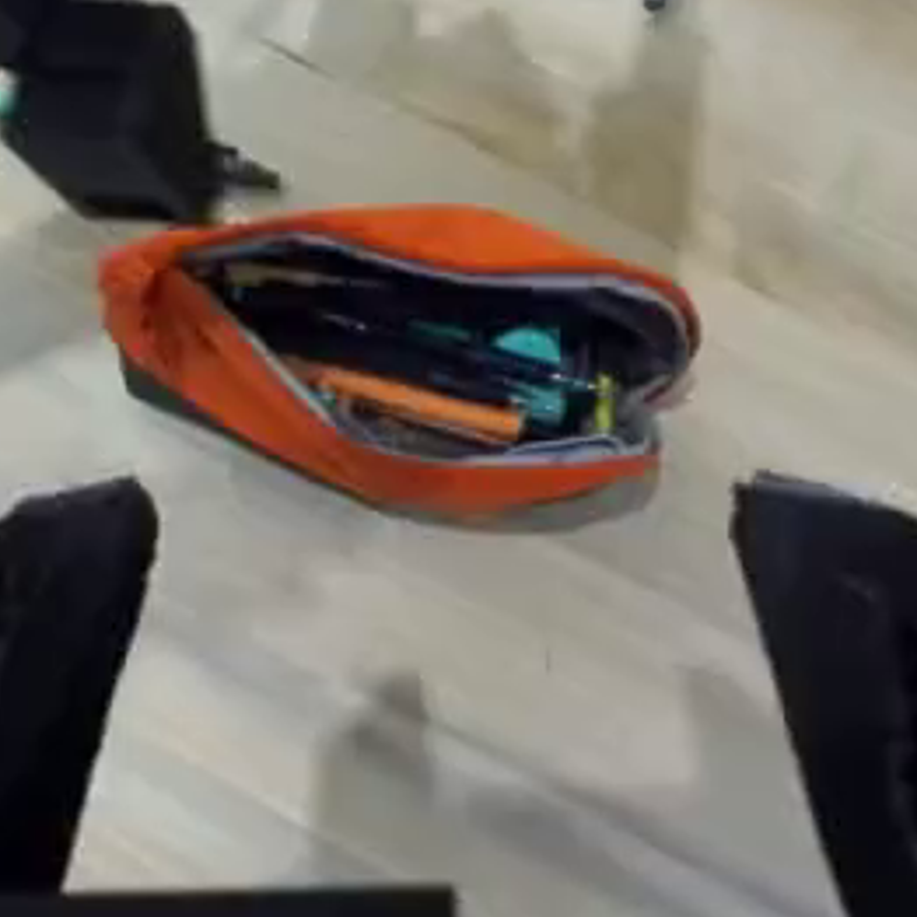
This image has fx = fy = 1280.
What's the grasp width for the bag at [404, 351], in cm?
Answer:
11.4 centimetres.
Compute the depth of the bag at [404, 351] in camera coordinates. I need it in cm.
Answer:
50.4 centimetres.
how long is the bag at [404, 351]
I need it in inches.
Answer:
8.7 inches.
